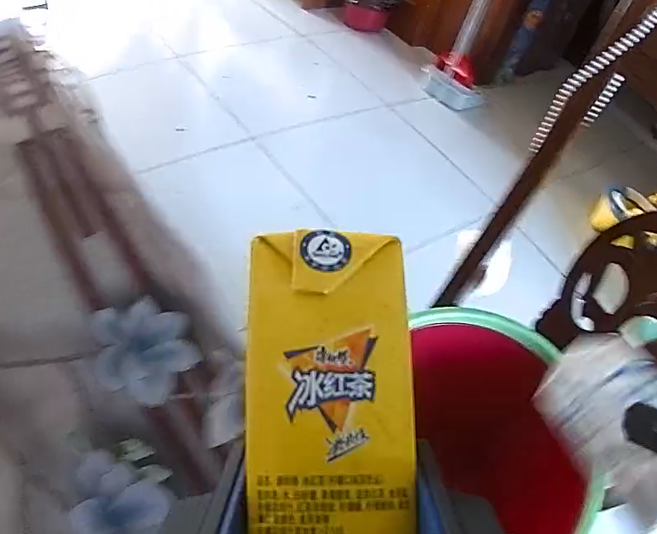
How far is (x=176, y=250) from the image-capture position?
31.5cm

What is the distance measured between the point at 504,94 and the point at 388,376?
2395 millimetres

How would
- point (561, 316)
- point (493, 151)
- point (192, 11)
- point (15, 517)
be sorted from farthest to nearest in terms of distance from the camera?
point (192, 11)
point (493, 151)
point (561, 316)
point (15, 517)

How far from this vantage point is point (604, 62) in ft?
1.384

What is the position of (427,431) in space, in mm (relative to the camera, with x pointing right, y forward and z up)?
(109, 527, -178)

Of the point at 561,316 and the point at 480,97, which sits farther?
the point at 480,97

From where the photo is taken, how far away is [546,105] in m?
2.257

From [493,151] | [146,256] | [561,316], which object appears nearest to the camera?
[146,256]

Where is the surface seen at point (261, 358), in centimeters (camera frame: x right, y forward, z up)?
(-1.5, 10.8, -2.0)

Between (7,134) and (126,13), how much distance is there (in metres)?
2.116

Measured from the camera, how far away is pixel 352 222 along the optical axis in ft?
4.722

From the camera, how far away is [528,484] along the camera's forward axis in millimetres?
443

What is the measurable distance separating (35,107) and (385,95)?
1.712 metres

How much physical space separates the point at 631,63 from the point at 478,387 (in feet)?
1.191

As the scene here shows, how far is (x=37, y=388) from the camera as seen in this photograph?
232mm

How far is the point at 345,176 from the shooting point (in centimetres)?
156.1

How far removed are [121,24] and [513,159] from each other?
175.6 centimetres

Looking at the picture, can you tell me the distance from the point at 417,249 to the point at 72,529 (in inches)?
51.48

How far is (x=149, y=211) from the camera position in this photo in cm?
33.0

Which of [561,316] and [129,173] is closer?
[129,173]

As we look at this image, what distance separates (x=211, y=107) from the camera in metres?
1.655

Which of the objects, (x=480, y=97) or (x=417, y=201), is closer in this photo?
(x=417, y=201)

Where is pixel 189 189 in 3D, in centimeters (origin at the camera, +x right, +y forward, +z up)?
(-38.8, 138.5, 22.2)
